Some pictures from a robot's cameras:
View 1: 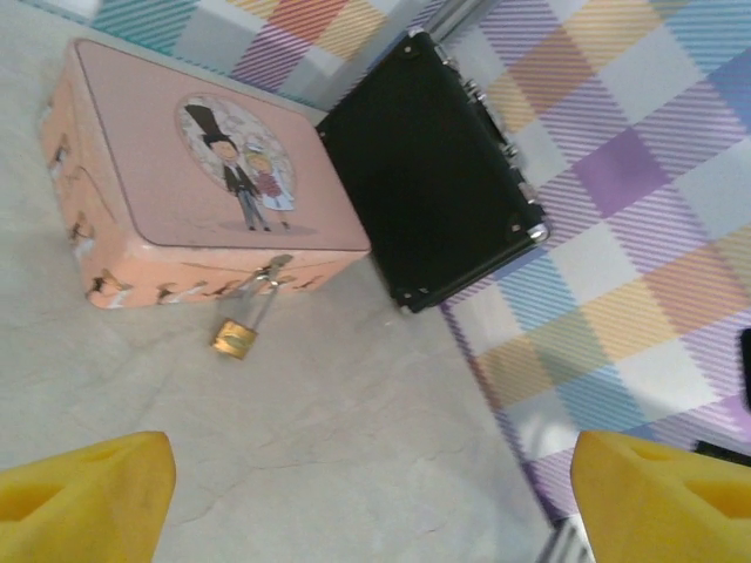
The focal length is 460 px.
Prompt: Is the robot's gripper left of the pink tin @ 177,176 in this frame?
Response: No

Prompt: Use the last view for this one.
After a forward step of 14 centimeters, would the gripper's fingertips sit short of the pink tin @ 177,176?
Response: Yes

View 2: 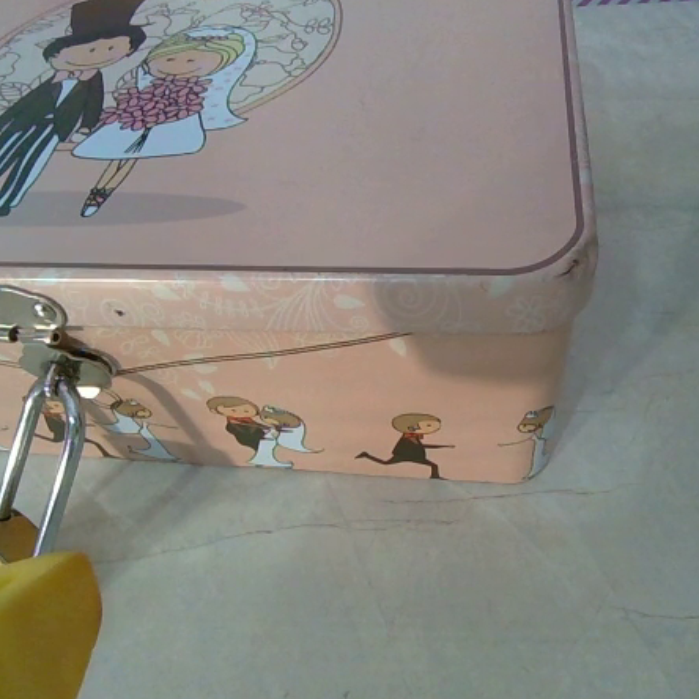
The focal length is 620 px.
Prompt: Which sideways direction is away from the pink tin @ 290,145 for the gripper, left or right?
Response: Right

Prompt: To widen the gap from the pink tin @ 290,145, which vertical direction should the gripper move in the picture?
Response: Down

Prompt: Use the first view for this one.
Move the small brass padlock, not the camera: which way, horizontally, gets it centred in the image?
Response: Right

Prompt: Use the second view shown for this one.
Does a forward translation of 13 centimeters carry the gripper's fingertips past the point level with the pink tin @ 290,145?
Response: Yes

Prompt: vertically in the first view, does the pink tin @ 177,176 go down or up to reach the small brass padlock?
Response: Down

